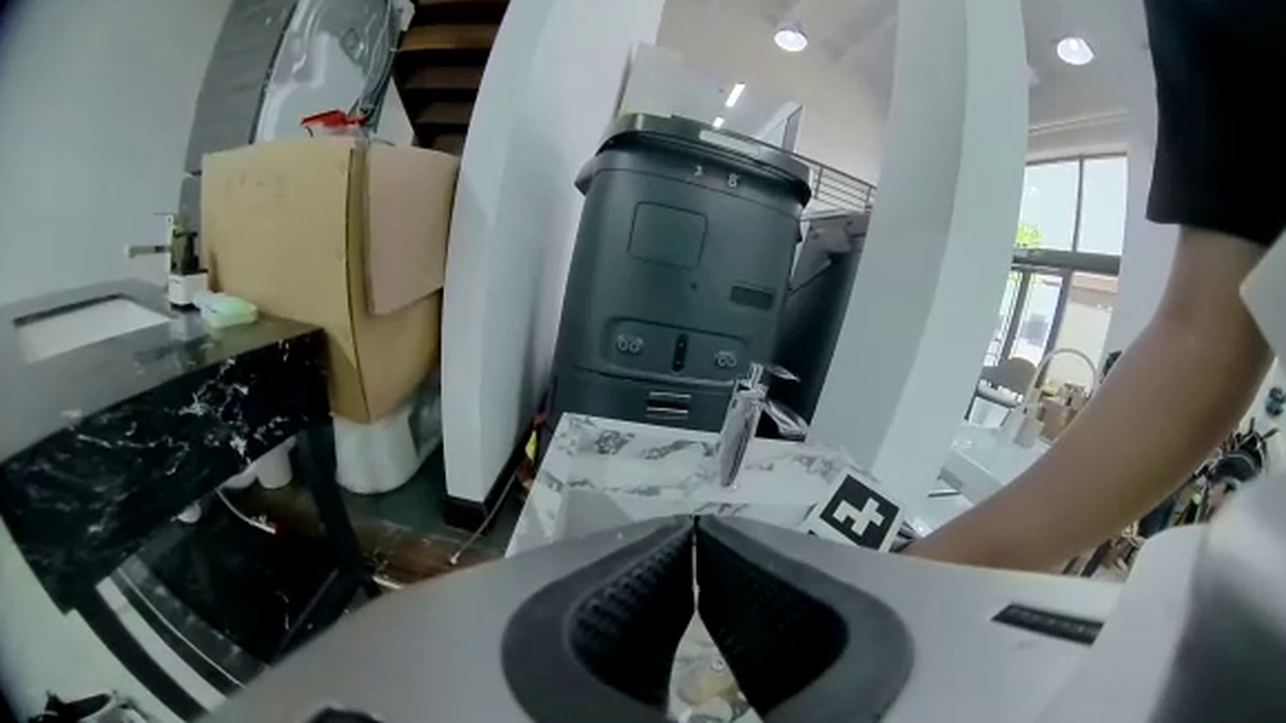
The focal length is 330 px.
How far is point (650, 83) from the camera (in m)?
1.468
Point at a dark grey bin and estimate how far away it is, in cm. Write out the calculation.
Location: (679, 302)
Opposite edges: (568, 279), (781, 307)
Size in pixels = √((781 - 568)² + (307 - 279)²) = 215 px
Physical size ≈ 50.9 cm
Distance = focal length · physical size / size in pixels = 330 · 50.9 / 215 = 78.1 cm
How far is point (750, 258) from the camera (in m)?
0.747
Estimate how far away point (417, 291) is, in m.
0.494
